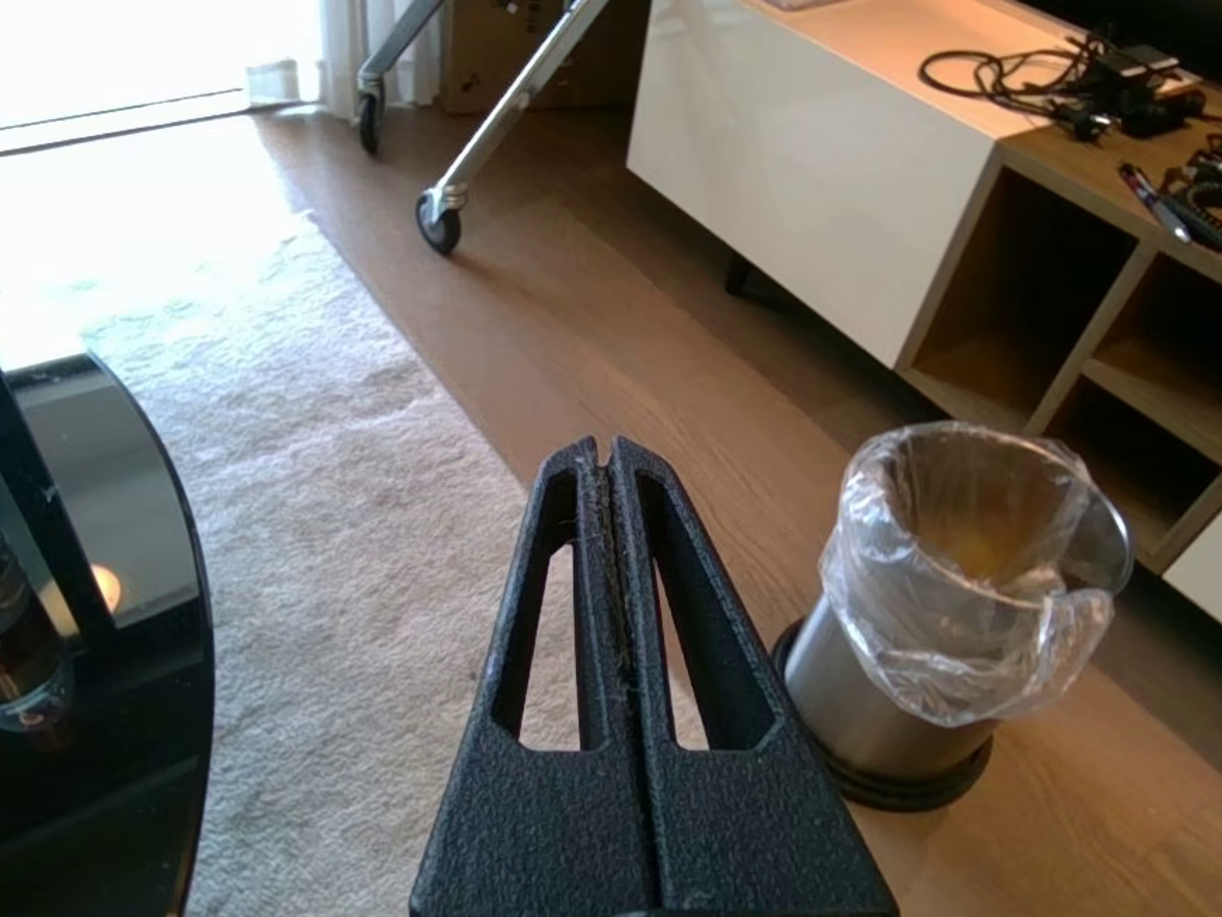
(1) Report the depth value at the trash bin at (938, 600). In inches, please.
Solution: Approx. 26.4 in.
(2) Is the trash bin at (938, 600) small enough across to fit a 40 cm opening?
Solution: Yes.
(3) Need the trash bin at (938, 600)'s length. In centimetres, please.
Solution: Approx. 36.7 cm.
